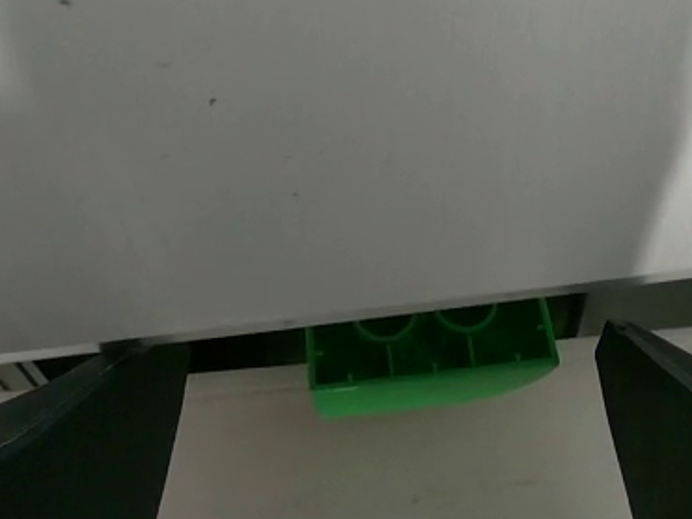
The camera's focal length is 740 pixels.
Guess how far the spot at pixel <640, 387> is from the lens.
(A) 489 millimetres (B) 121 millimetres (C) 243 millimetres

(B) 121 millimetres

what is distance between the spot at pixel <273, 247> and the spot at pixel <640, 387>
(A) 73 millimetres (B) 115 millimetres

(A) 73 millimetres

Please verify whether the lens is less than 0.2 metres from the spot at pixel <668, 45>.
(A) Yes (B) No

(A) Yes

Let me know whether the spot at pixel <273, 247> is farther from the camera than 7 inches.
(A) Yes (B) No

(B) No

